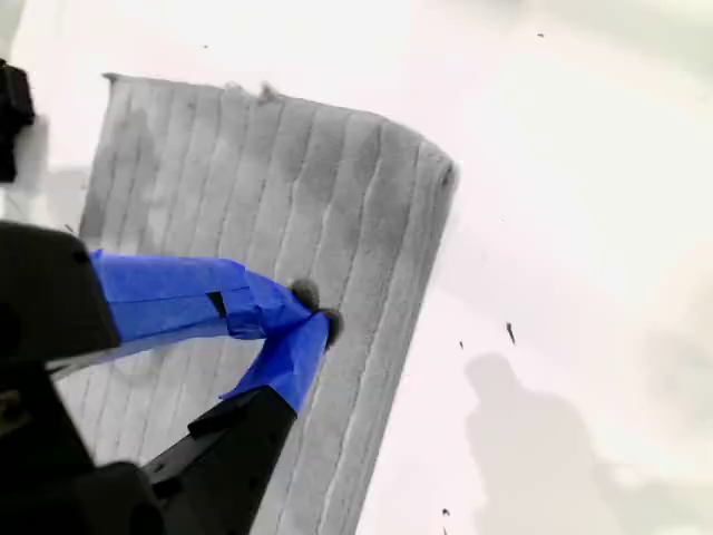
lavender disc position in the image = Not in view
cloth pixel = (246, 190)
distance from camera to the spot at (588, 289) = 18.4 cm
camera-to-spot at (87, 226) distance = 35.0 cm
